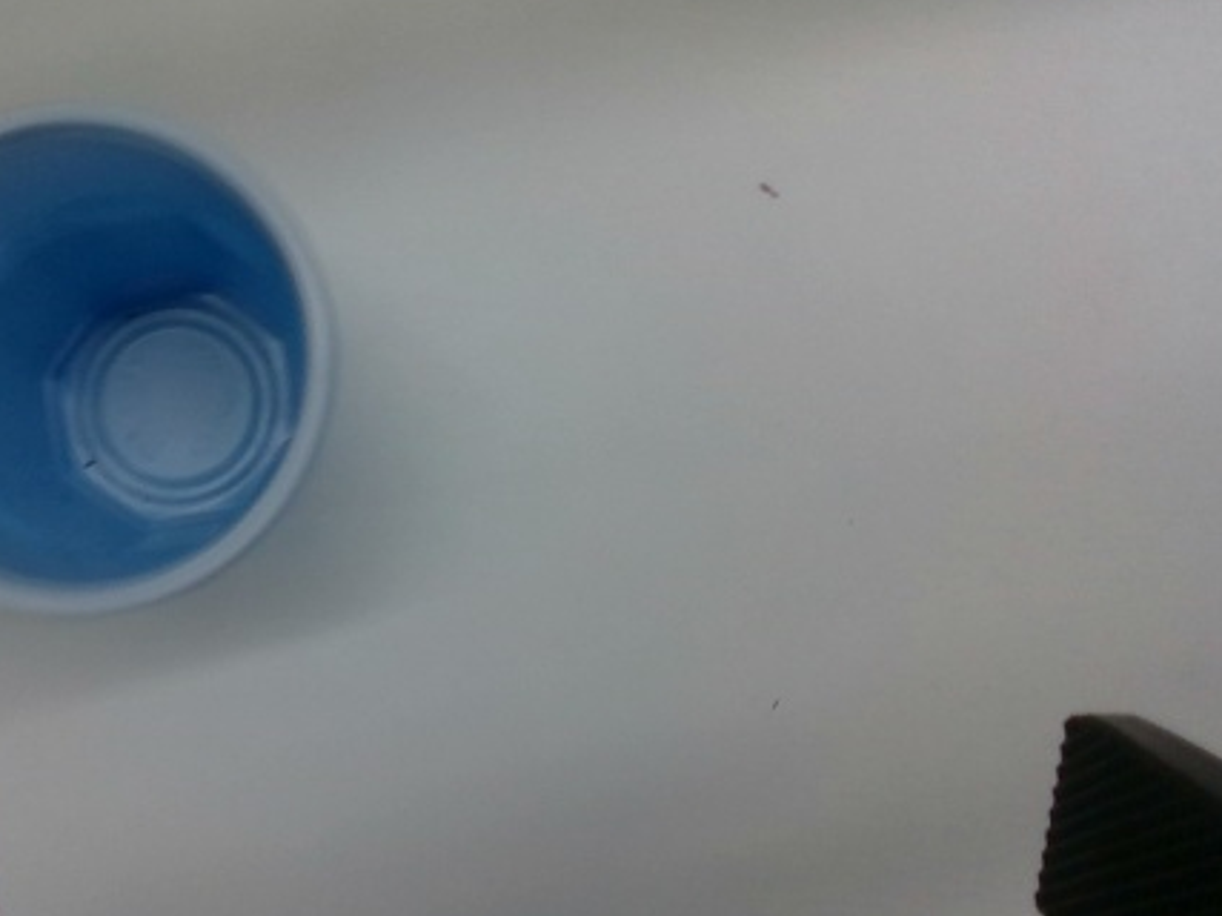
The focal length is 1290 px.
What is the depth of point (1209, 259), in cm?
27.2
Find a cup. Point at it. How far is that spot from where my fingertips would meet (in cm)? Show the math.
Where the fingertips would meet: pixel (533, 828), depth: about 11.9 cm
Cup: pixel (81, 327), depth: about 25.1 cm
Ahead = object depth - fingertip depth = 25.1 - 11.9 = 13.2 cm
Right of the fingertips: about -7.9 cm
Down from the fingertips: about -6.1 cm
Total distance = sqrt(ahead^2 + right^2 + down^2) = sqrt(13.2^2 + (-7.9)^2 + (-6.1)^2) = 16.5 cm
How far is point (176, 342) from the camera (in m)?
0.261
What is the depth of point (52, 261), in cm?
23.1
